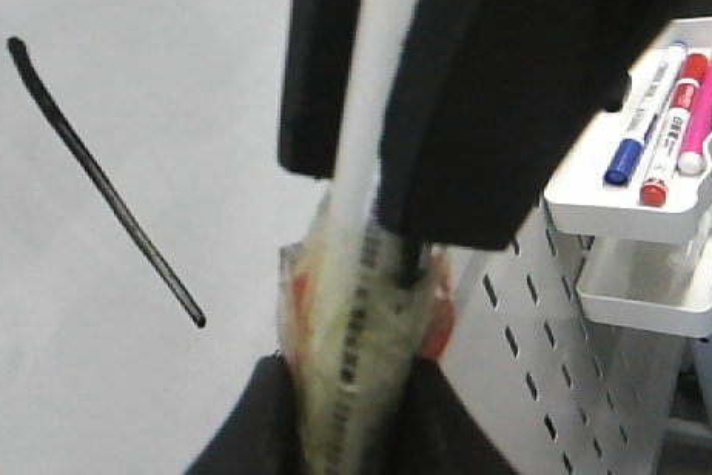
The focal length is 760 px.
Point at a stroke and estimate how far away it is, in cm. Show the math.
Location: (100, 184)
Opposite edges: (8, 40), (199, 328)
Apparent size = √((199 - 8)² + (328 - 40)²) = 346 px
Actual size ≈ 9.9 cm
Distance from the camera = focal length × actual size / apparent size = 760 × 9.9 / 346 = 21.7 cm
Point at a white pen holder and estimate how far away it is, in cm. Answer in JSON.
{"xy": [632, 219], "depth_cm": 44.0}
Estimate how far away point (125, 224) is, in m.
0.211
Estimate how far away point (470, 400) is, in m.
0.394
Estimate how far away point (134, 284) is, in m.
0.215
